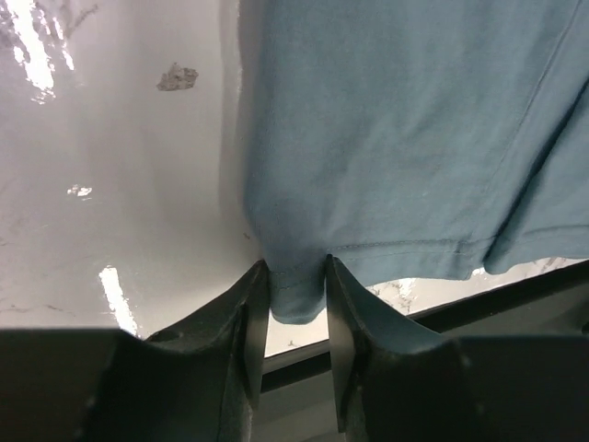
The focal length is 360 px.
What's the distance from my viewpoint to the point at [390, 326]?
80 mm.

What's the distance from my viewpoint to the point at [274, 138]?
119 mm.

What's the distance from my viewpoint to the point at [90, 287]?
126 mm.

